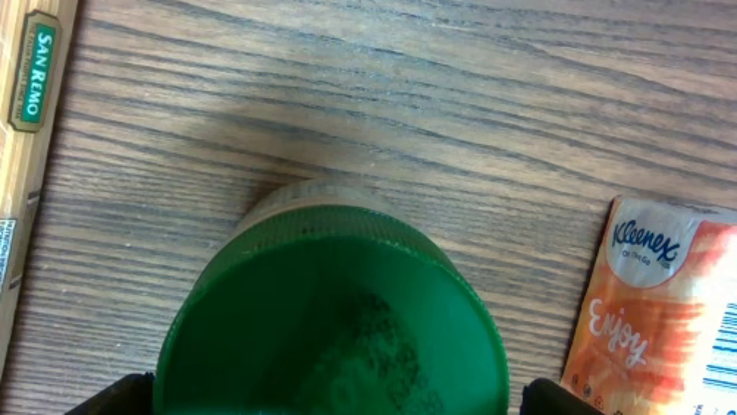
(1) Need to know if the point at 135,69 is further from the camera than the point at 558,197. Answer yes or no.
Solution: no
(2) Distance of the point at 709,371 from the lens? Measure in centimetres. Number only.
Solution: 13
(3) Please tell me whether the point at 122,393 or the point at 395,34 is farther from the camera.
Solution: point at 395,34
(4) Report the depth value at the point at 703,222. Measure in centimetres. Number only.
Solution: 13
(5) How far off is the point at 22,188 from whoever took this picture? Measure in centimetres. Number only.
Solution: 14
